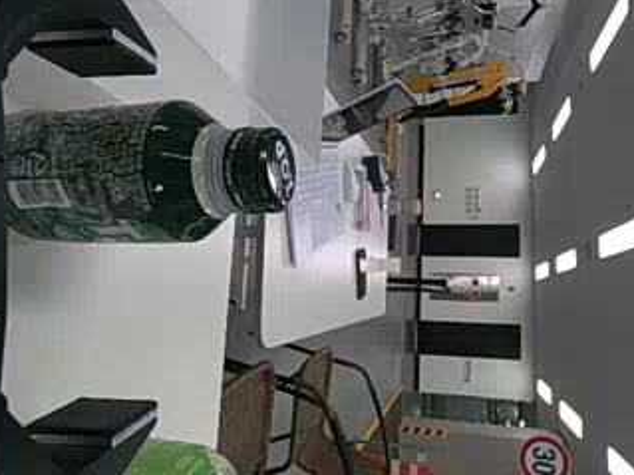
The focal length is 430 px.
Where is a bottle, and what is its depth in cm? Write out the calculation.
Location: (132, 173)
Opposite edges: (151, 104), (151, 241)
Size in pixels = 241 - 104 = 137 px
Real size ≈ 5.9 cm
Distance from the camera = focal length * real size / size in pixels = 430 * 5.9 / 137 = 18.5 cm
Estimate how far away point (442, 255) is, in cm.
757.8
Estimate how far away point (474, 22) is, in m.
3.67
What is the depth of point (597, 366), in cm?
469.2
